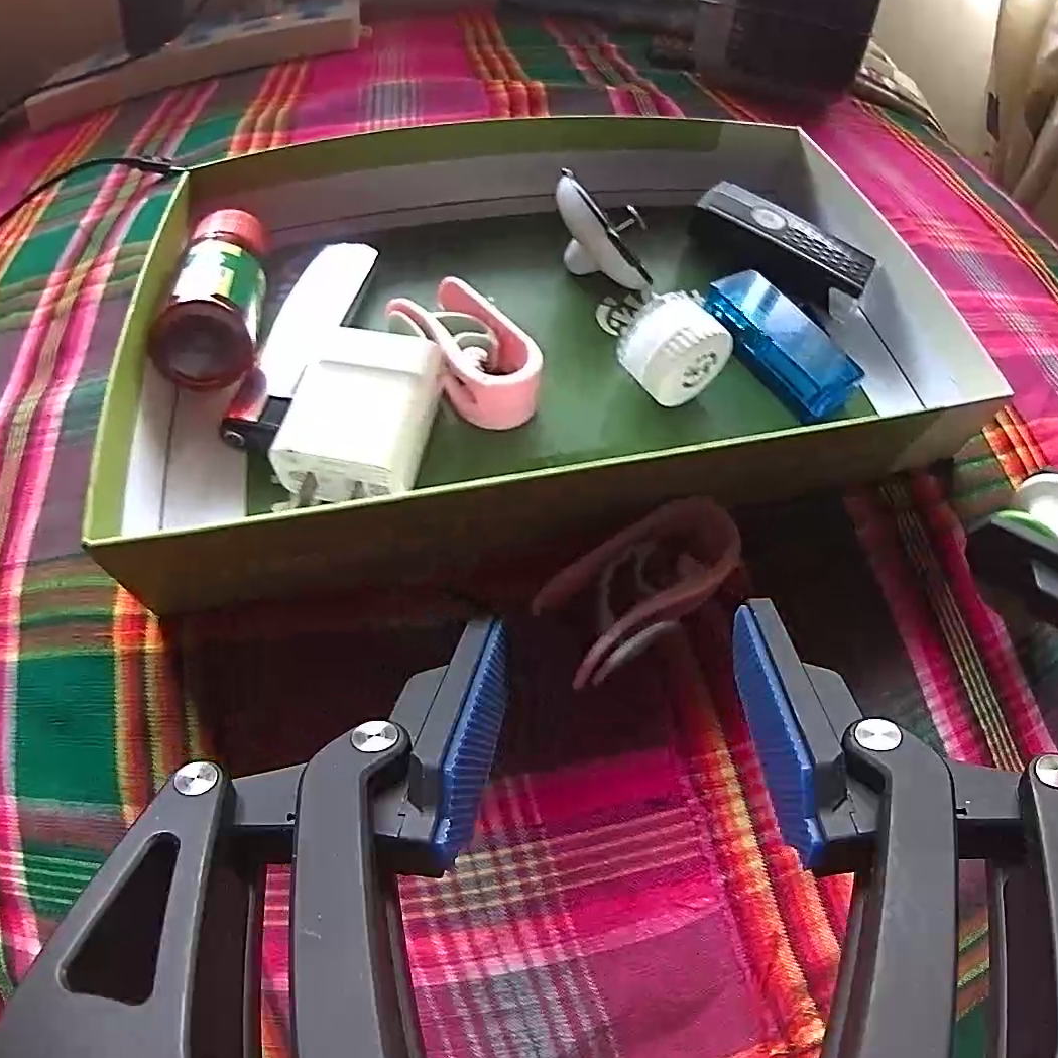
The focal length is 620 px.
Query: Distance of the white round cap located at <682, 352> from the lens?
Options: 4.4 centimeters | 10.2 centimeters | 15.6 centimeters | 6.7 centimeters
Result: 15.6 centimeters
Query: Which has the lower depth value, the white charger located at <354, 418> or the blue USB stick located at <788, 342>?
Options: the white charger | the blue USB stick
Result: the white charger
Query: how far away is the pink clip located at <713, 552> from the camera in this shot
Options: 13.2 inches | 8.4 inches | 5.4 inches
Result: 5.4 inches
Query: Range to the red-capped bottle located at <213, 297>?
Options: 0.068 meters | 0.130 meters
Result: 0.130 meters
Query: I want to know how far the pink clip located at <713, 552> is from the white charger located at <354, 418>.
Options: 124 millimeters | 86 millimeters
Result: 86 millimeters
